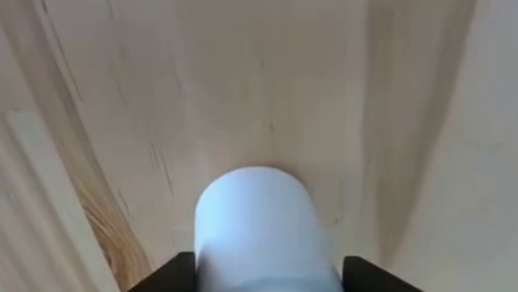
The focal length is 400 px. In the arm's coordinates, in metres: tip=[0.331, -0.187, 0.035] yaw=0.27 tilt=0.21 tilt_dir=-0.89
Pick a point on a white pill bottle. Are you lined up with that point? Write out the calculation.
White pill bottle: pixel (262, 246)
Spot straight below the gripper: (276, 277)
Offset right in the image ≈ -0.005 m
Offset up in the image ≈ 0.013 m
Image right, in the arm's axes = (cos(yaw), sin(yaw)) = (cos(0.27), sin(0.27)) = (0.964, 0.267)
Image up, in the arm's axes = (-sin(yaw), cos(yaw)) = (-0.267, 0.964)
Move = offset right * image right + offset up * image up = -0.005 * (0.964, 0.267) + 0.013 * (-0.267, 0.964) = (-0.008, 0.011) m
New position = tip + move = (0.331, -0.187) + (-0.008, 0.011) = (0.323, -0.176) m
Length of the move = sqrt((-0.008)^2 + 0.011^2) = 0.014 m
Lined up (within 0.02 m)? 0.014 < 0.02, so yes
